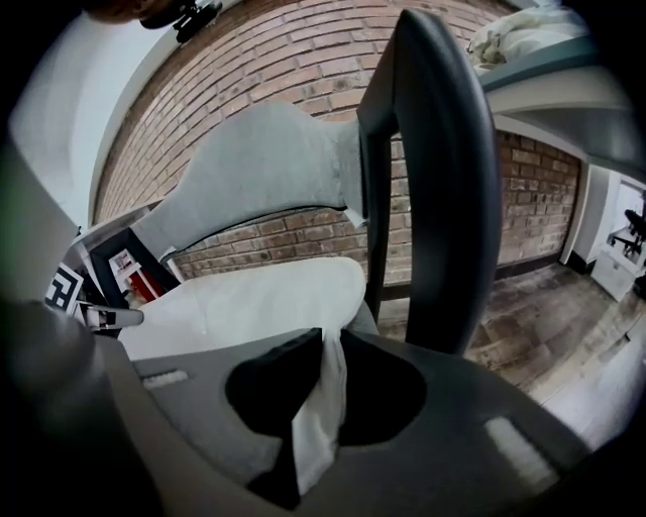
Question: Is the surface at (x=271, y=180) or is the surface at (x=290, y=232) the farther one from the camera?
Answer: The surface at (x=290, y=232)

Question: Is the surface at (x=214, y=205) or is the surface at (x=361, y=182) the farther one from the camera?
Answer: The surface at (x=214, y=205)

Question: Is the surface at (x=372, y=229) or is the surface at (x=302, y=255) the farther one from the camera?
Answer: The surface at (x=302, y=255)

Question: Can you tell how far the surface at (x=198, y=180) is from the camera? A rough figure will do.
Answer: About 28 centimetres

